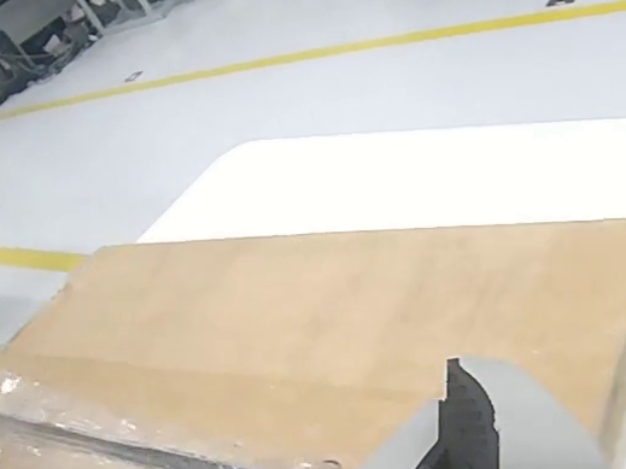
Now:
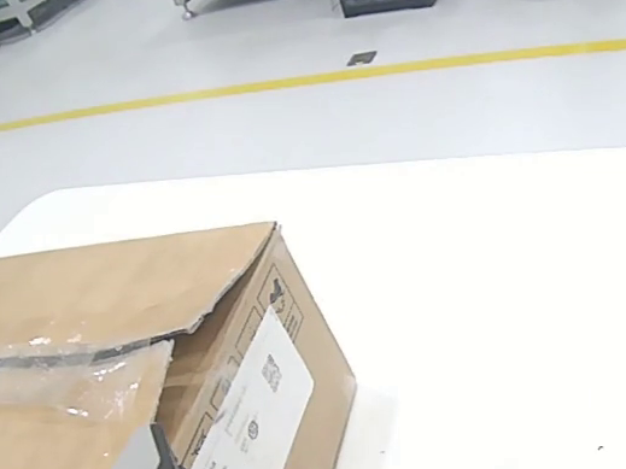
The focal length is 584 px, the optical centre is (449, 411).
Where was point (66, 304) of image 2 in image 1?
[287, 345]
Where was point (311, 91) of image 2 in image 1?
[504, 36]
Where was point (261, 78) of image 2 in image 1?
[450, 23]
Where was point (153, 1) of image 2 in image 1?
out of view
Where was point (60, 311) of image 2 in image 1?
[277, 358]
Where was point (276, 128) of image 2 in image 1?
[465, 77]
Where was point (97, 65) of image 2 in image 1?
[287, 12]
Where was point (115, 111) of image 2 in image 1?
[302, 59]
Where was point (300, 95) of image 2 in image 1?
[492, 41]
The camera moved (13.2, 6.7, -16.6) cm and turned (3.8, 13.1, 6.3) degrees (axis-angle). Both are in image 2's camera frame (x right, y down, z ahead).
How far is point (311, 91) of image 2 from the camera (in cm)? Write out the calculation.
In image 1: (504, 36)
Lens distortion: too large to triangulate
Depth ≈ 236.6 cm
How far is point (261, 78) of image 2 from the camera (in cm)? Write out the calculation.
In image 1: (450, 23)
Lens distortion: too large to triangulate
Depth ≈ 255.3 cm
